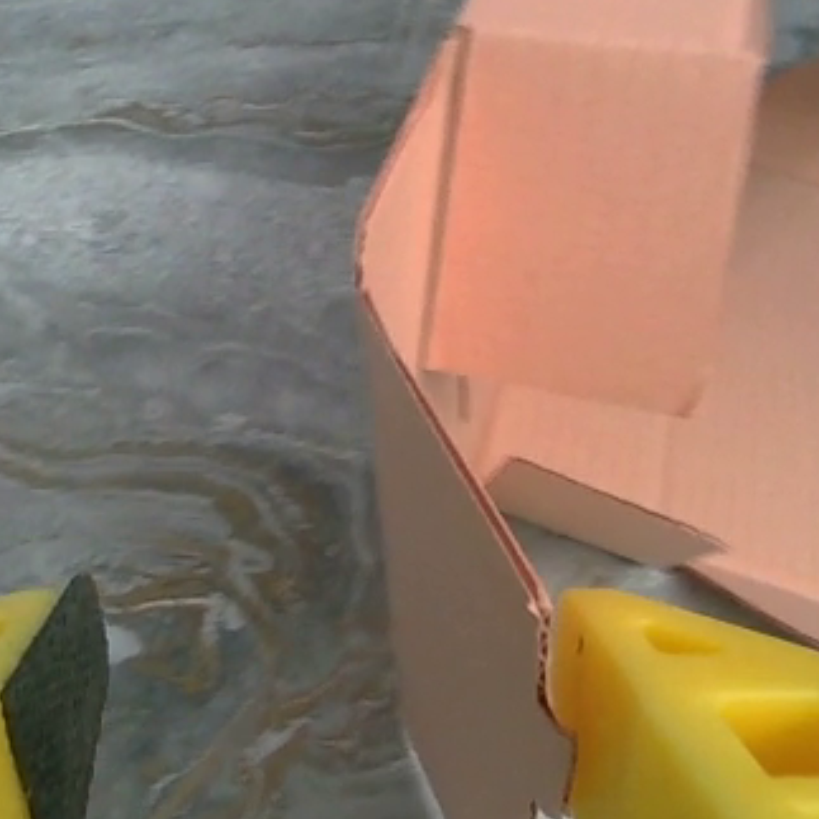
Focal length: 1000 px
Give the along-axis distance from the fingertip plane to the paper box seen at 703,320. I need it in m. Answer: ~0.049 m
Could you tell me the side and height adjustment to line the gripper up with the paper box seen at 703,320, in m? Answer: right 0.051 m, up 0.008 m
